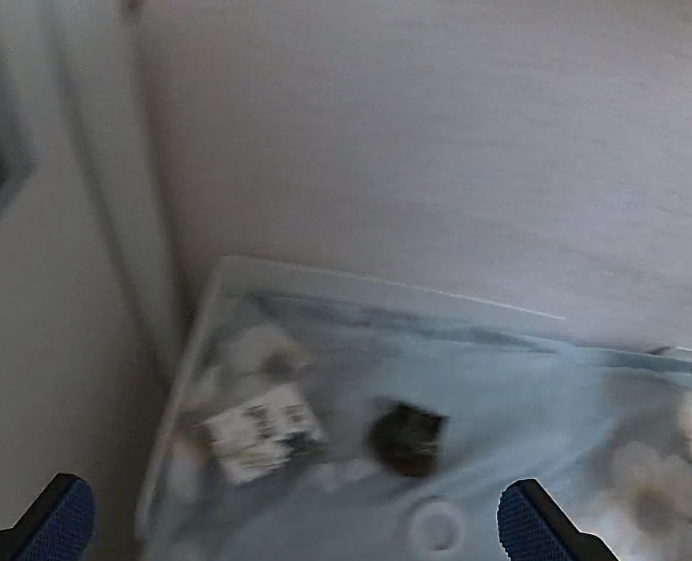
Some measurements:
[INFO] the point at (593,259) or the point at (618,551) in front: The point at (618,551)
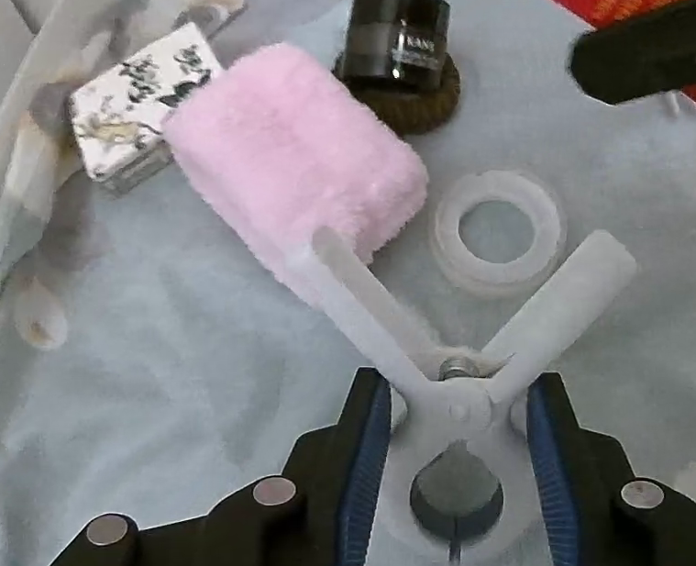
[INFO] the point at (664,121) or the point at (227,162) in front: The point at (227,162)
